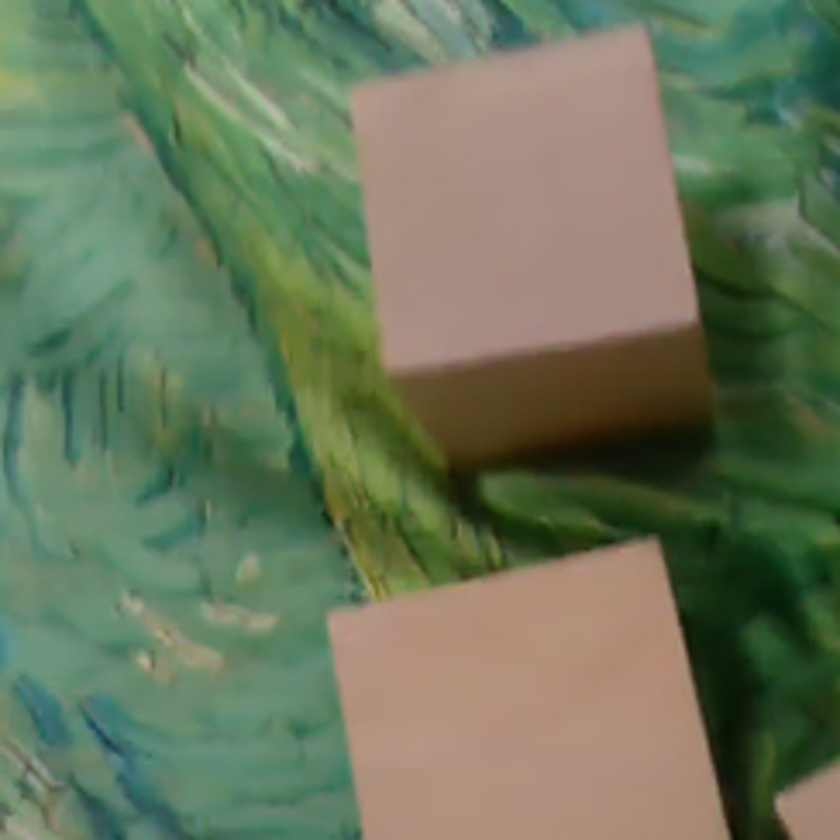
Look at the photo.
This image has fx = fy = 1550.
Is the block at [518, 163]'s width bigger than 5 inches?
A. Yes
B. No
B.
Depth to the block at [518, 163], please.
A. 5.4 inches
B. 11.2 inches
B.
